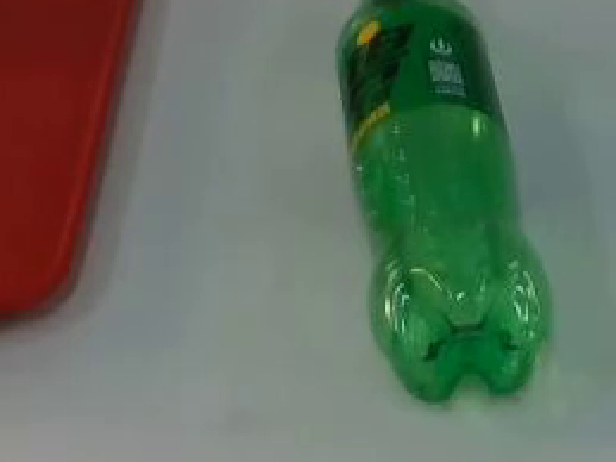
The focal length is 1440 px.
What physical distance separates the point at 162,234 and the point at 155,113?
0.07 m

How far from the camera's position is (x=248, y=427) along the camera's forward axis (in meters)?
0.51

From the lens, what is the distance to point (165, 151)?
0.62 m

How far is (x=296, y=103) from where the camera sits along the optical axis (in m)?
0.63

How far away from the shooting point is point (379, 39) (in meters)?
0.56

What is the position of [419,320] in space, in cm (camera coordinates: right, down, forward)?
(3.6, 2.9, 47.8)

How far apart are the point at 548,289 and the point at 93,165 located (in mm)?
193

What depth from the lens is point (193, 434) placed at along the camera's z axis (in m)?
0.51

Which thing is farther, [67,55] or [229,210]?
[67,55]

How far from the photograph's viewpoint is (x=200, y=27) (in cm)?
67.5

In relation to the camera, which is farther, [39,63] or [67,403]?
[39,63]

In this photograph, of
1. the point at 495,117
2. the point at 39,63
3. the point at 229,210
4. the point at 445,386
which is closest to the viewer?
the point at 445,386

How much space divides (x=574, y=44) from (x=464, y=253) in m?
0.19

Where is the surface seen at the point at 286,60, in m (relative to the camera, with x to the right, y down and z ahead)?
(-0.009, -0.074, 0.651)

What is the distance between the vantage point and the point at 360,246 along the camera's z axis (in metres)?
0.56

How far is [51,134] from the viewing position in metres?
0.63

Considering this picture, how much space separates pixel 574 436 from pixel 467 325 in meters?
0.06

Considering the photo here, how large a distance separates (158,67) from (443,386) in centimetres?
23.3

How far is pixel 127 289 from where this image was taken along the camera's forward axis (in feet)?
1.85

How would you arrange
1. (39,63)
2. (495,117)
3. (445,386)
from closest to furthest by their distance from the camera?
(445,386)
(495,117)
(39,63)

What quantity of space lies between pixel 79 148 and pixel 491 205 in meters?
0.19

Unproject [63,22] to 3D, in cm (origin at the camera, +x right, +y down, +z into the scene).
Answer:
(-10.7, -9.1, 68.2)

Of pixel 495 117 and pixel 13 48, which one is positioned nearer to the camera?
pixel 495 117
